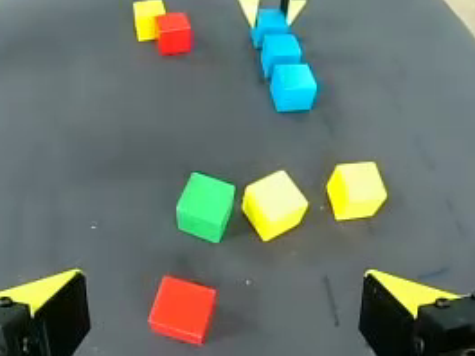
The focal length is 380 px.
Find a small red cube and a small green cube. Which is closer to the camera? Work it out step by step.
Small red cube: at (184, 310), depth ≈ 19.0 cm
Small green cube: at (204, 205), depth ≈ 23.1 cm
Comparison: 19.0 < 23.1
Closer: small red cube
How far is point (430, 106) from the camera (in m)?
0.354
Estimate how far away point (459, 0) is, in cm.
212.8
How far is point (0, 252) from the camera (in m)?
0.223
